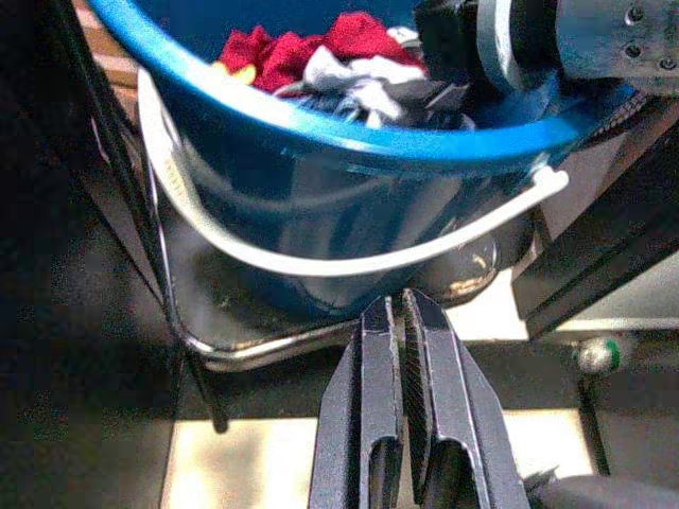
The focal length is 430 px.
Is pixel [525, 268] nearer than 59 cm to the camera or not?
no
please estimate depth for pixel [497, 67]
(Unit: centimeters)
Estimated at 19.9 cm.
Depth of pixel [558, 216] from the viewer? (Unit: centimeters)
Close to 81.7 cm.
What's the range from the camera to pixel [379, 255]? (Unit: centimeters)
Pixel [379, 255] sits about 26.9 cm away.
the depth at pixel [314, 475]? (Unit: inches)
About 2.6 in from the camera.
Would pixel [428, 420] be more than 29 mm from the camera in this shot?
yes
